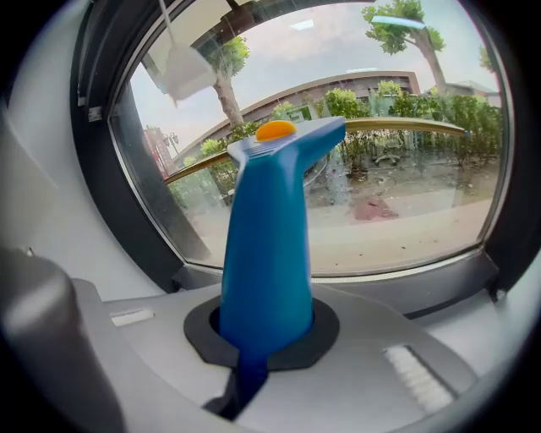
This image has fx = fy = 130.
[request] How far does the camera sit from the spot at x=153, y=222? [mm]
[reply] That's 327mm.
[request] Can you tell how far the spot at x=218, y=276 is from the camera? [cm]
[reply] Looks like 31.2cm.
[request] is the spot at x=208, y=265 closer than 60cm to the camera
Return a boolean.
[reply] True
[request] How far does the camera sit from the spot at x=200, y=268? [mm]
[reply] 360mm from the camera.
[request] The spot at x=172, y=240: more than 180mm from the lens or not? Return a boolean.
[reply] True
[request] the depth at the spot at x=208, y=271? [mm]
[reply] Its depth is about 339mm.
